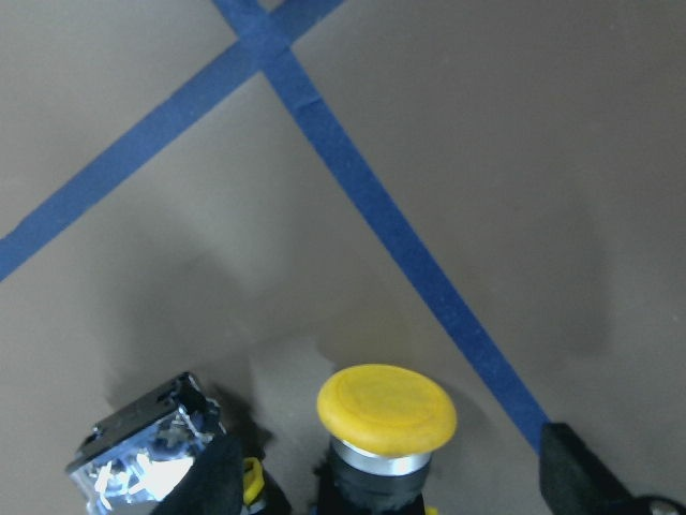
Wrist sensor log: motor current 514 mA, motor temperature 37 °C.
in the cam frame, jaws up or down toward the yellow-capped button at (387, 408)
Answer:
up
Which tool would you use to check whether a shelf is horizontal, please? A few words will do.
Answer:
A spirit level
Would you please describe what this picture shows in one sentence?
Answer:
A yellow, rounded cap on a dark body with a silver ring stands near a shiny, boxy object on a plain greyish surface marked with crossing blue tape lines, with dark gripper parts at the bottom edge.
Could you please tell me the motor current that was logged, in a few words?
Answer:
514 mA
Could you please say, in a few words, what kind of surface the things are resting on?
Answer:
A plain, flat greyish surface
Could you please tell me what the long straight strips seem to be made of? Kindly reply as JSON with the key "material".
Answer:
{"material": "tape"}
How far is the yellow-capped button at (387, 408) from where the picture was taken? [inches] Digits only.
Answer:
5.4
